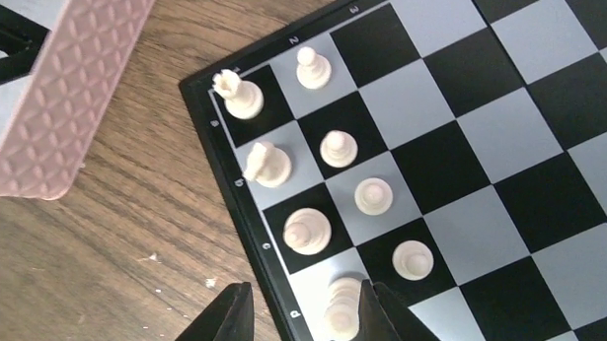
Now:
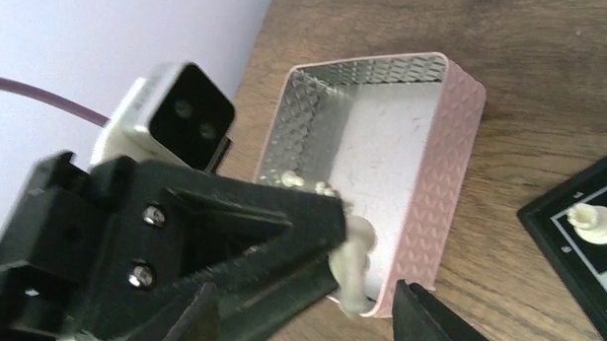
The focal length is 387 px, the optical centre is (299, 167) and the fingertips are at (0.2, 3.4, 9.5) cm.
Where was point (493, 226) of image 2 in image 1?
[158, 98]
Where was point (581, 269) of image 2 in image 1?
[223, 143]
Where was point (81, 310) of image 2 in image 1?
out of view
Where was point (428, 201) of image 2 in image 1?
[80, 55]
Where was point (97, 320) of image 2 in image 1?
out of view
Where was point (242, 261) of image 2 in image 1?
out of view
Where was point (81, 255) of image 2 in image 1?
out of view
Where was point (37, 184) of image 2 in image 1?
out of view
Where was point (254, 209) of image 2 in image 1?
out of view
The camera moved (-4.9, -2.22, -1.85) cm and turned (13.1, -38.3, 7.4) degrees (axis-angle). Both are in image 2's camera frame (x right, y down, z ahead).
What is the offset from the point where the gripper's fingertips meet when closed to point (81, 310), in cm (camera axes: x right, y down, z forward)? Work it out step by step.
Match in image 1: out of view, so can't triangulate
Estimated depth ≈ 11.3 cm
Right of the camera ≈ -6.5 cm
Down from the camera ≈ 4.3 cm
From the fingertips = (right, down, depth) - fingertips = (-6.5, 4.3, 11.3) - (0.2, 3.4, 9.5) = (-6.7, 0.9, 1.8) cm
Would the fingertips close on that exact spot? no
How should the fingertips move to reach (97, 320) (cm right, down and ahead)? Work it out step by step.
Match in image 1: out of view, so can't triangulate
Estimated depth ≈ 10.8 cm
Right of the camera = (x - centre x) · depth / focal length = (97 - 299) · 10.8 / 387 = -5.6 cm
Down from the camera = (y - centre y) · depth / focal length = (320 - 167) · 10.8 / 387 = 4.3 cm
From the fingertips = (right, down, depth) - fingertips = (-5.6, 4.3, 10.8) - (0.2, 3.4, 9.5) = (-5.8, 0.9, 1.3) cm
Would the fingertips close on that exact spot? no
